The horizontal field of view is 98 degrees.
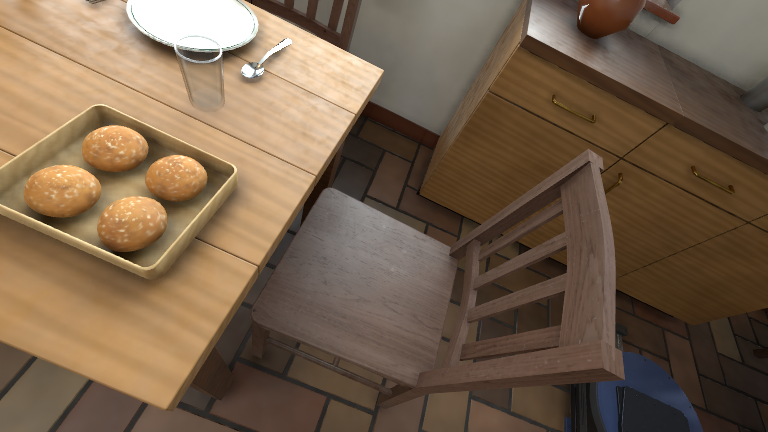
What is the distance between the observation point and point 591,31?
100.8cm

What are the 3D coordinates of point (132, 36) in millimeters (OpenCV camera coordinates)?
(-498, -356, 662)

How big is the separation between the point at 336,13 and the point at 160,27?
626 mm

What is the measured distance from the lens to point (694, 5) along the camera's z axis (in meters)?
1.094

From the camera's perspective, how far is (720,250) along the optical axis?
125.4 cm

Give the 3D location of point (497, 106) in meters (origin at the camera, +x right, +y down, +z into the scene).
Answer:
(0.376, -0.363, 1.107)

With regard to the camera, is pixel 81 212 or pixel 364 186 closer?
pixel 81 212

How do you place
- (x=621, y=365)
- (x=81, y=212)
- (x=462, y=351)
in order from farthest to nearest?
(x=462, y=351) > (x=81, y=212) > (x=621, y=365)

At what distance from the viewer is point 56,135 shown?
0.478 m

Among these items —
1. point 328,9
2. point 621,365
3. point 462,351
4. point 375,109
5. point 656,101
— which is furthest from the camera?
point 375,109

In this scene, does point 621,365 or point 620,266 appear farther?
point 620,266

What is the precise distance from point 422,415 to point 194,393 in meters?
0.737

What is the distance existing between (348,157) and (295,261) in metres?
0.928

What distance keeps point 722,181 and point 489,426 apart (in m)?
1.118

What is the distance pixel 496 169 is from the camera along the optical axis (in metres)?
1.304

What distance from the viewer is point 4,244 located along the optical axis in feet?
1.384

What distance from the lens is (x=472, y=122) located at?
3.877 feet

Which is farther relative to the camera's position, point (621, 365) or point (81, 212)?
point (81, 212)

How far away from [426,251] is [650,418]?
0.977 metres

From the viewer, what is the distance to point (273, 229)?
0.539 meters

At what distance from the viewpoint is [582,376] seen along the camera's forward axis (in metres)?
0.423

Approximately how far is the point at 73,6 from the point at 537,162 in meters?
1.318

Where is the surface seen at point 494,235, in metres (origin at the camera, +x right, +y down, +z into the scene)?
(0.279, 0.049, 0.844)
